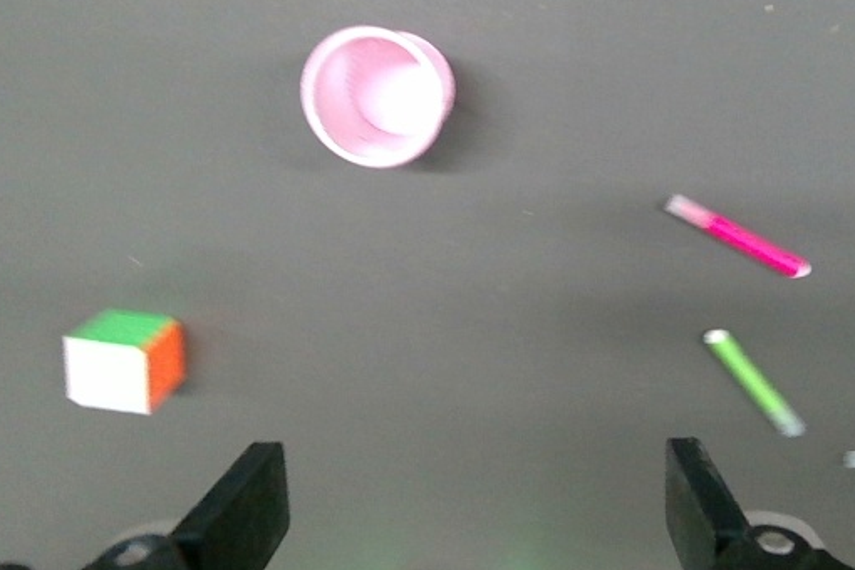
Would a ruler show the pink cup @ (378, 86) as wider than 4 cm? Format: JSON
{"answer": true}
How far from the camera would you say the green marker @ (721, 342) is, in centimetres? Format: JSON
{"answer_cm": 56.3}
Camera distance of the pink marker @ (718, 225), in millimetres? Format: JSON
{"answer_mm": 537}
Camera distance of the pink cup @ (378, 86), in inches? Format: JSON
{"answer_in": 19.7}
